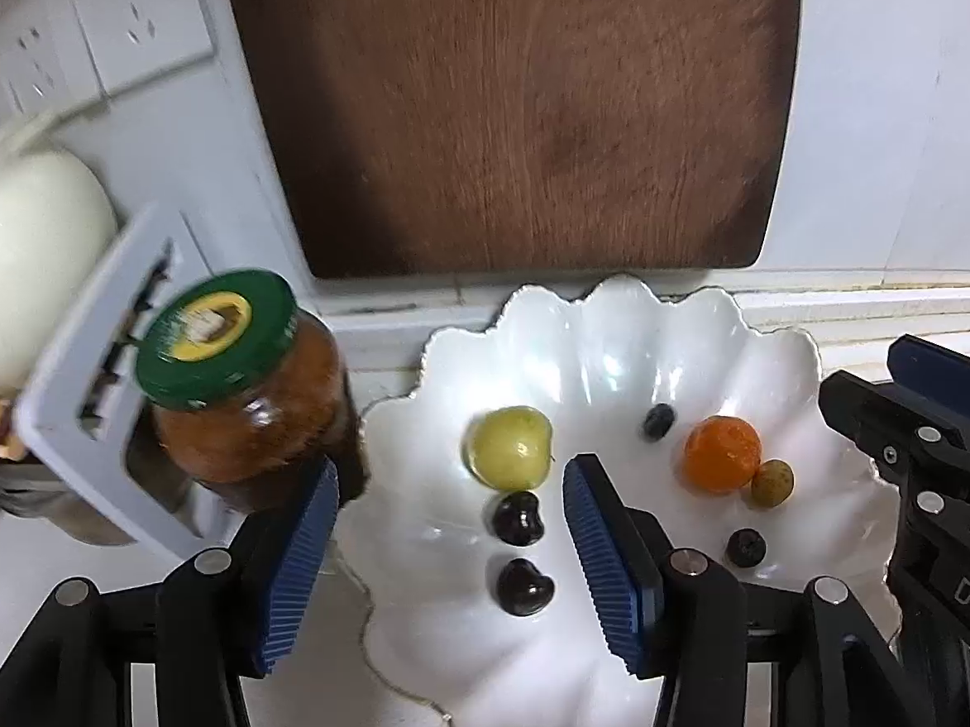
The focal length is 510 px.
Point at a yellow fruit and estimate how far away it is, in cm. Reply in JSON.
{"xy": [508, 442], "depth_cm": 25.5}
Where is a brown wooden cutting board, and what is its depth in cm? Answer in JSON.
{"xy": [518, 2], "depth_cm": 18.1}
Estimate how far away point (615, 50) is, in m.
0.191
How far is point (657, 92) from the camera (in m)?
0.201
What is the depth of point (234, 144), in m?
0.266
